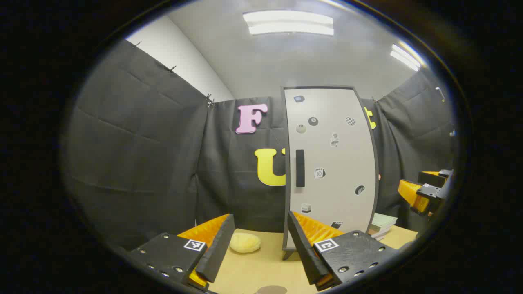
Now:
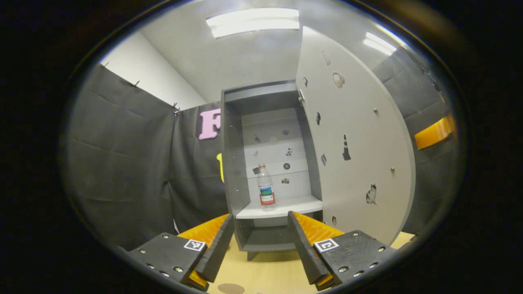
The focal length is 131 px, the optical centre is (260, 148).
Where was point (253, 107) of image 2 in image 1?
hidden
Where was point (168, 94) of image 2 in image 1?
[201, 84]
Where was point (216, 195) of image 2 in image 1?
[251, 192]
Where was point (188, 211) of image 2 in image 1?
[213, 207]
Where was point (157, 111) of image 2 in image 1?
[192, 99]
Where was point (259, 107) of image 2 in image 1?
hidden
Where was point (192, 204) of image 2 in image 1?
[219, 200]
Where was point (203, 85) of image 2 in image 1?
[236, 79]
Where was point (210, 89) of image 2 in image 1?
[243, 84]
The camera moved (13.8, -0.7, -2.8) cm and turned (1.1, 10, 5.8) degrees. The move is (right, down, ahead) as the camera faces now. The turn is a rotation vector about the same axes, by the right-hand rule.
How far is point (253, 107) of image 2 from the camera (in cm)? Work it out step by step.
Same point in image 1: hidden, so can't triangulate
Depth by eye ≈ 77.2 cm
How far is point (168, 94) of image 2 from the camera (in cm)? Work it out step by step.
Same point in image 1: (201, 84)
Lens distortion: too large to triangulate
Depth by eye ≈ 157.2 cm
